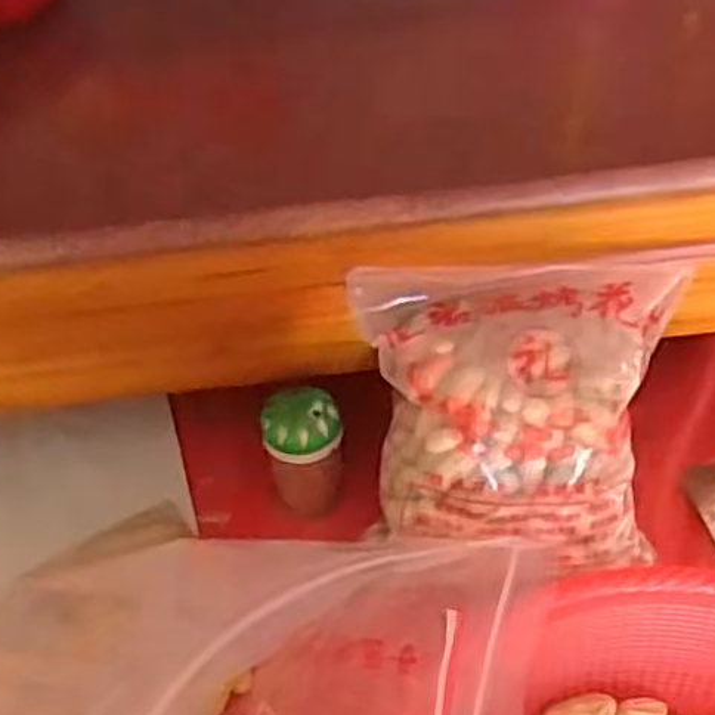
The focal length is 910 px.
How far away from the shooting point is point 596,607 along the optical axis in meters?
0.417

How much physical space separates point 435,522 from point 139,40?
61.3 centimetres

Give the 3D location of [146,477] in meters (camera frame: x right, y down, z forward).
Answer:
(-0.138, 0.081, 0.591)

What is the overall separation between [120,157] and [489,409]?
2.046 ft

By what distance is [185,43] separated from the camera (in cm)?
91.5

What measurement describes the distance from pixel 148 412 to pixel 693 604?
1.249 ft

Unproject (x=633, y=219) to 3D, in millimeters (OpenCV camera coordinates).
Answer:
(131, -63, 449)

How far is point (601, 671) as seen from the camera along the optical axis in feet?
1.438

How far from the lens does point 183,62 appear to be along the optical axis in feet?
3.042

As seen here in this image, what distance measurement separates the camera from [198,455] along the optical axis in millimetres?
602

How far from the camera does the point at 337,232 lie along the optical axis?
43.7cm

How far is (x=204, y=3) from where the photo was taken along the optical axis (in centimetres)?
89.9

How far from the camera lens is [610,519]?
485mm

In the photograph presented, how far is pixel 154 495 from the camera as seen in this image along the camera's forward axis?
579 mm

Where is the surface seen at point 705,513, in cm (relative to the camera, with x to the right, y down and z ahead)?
(20.9, 9.6, 54.7)
